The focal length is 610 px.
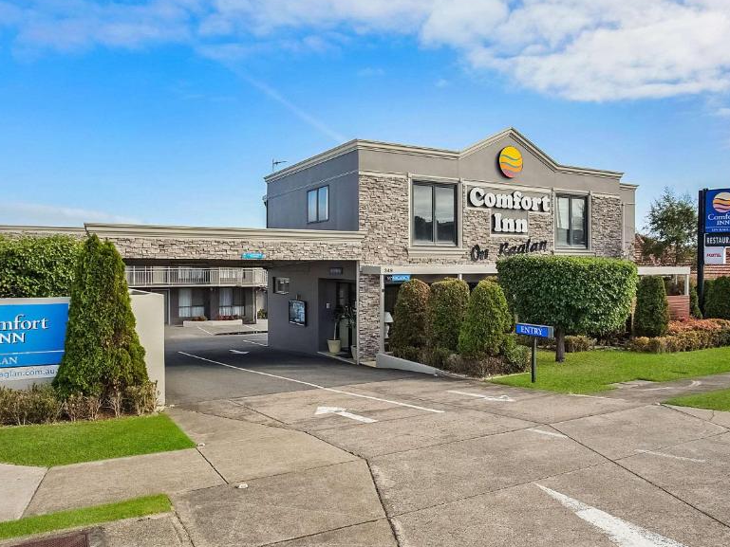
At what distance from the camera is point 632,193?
31.4m

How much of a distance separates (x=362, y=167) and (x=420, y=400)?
10.5 m

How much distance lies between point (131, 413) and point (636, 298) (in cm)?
1920

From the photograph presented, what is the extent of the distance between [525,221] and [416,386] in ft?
40.3

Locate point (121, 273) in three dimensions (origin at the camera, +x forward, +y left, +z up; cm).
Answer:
(1215, 487, 0)

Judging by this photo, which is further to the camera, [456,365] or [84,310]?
[456,365]

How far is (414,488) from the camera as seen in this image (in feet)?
25.3

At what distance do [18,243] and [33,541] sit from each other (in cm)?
840

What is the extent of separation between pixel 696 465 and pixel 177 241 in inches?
586

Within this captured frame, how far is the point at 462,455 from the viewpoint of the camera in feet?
29.9

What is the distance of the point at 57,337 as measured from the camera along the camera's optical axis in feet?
39.8

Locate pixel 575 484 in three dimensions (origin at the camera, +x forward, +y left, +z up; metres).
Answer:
(7.81, -2.66, -2.68)

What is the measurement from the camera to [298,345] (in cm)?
2671

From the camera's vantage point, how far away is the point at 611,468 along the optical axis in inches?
333

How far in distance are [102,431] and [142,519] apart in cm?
445

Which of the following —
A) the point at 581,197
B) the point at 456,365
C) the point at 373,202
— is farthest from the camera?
the point at 581,197

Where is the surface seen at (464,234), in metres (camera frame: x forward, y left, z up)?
(24.38, -3.96, 1.55)

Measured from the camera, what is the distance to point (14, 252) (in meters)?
12.4

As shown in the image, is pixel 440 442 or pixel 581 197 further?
pixel 581 197

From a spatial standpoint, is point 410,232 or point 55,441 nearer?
point 55,441

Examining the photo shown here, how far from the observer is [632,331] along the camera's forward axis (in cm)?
2406

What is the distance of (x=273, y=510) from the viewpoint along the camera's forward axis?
6986 millimetres

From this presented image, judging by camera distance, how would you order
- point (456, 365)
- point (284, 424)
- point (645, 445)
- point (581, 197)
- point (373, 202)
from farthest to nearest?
point (581, 197)
point (373, 202)
point (456, 365)
point (284, 424)
point (645, 445)
